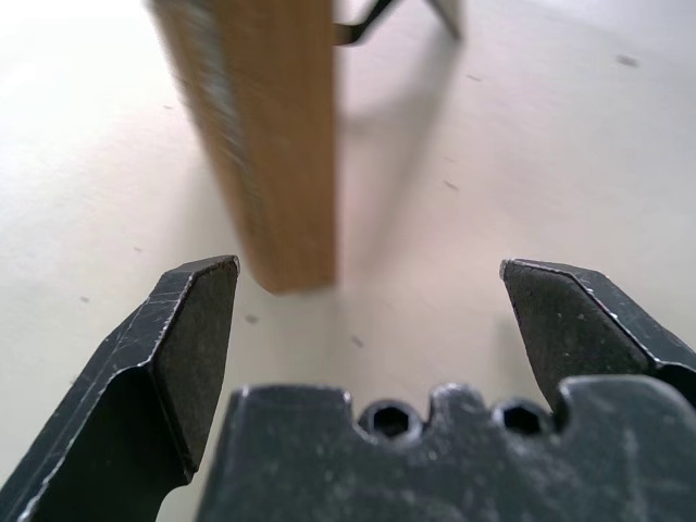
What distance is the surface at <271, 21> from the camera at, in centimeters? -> The surface at <271, 21> sits 7.0 cm from the camera.
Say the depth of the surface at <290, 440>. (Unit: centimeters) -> The depth of the surface at <290, 440> is 5.1 cm.
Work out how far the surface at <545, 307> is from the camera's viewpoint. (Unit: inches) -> Looking through the camera, the surface at <545, 307> is about 3.3 in away.
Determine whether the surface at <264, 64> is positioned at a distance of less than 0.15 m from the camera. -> Yes.
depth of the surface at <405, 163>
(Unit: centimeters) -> The surface at <405, 163> lies at roughly 14.6 cm from the camera.
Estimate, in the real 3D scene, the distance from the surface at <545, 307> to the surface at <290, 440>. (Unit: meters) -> The straight-line distance between the surface at <545, 307> and the surface at <290, 440> is 0.059 m.
